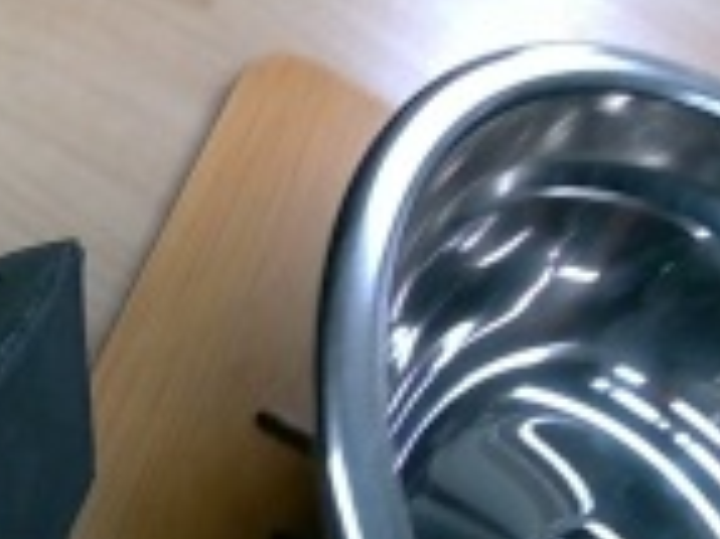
**Question:** By how much does the camera's distance to the steel bowl at (x=586, y=410) exceed its distance to point (x=198, y=460)? Measure in cm. Answer in a sentence.
**Answer:** The offset in depth of the steel bowl at (x=586, y=410) relative to point (x=198, y=460) is 2.8 cm.

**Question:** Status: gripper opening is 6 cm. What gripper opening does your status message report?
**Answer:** The status message reports a gripper opening of 6 cm.

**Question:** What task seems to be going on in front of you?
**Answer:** It isn't clear from this view, but the camera is close to a shiny metal container, perhaps to reach for it or put something in it.

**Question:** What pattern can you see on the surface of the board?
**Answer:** The board has a wood grain of fine lines running along it.

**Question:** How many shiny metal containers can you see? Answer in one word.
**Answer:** One

